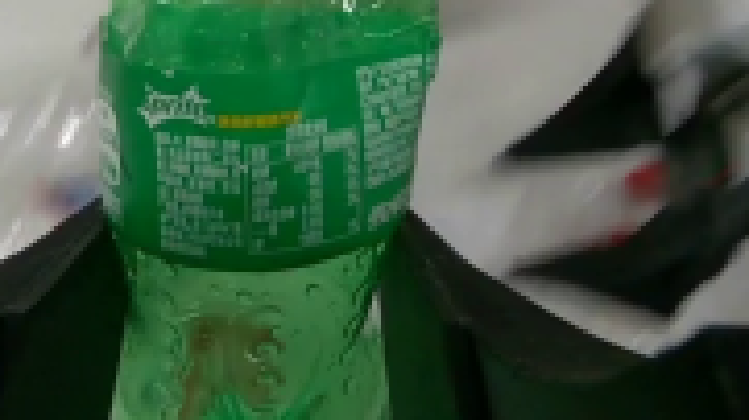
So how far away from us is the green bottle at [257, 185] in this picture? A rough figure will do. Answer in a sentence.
The distance between the lens and the green bottle at [257, 185] is 4 in.
